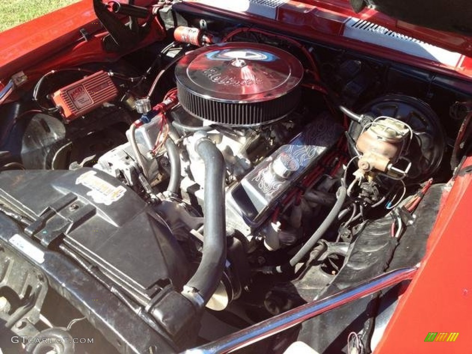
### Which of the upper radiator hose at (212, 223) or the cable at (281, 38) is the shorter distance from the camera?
upper radiator hose

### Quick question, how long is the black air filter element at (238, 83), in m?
0.34

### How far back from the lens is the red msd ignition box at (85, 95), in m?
2.06

